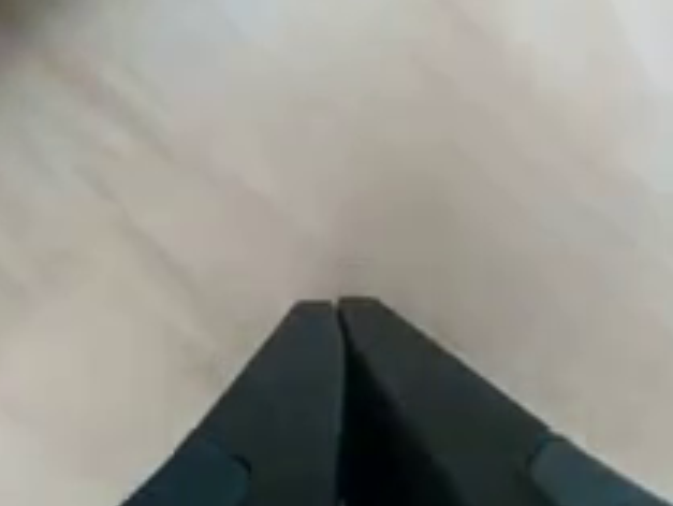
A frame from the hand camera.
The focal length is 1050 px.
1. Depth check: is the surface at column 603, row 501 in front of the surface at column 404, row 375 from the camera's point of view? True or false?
true
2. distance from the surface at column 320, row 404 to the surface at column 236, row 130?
3.1 centimetres
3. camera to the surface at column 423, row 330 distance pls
10.4 centimetres
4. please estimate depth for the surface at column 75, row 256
10.2 centimetres
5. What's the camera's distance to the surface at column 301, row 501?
6.6 centimetres
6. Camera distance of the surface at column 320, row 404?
8.1 centimetres
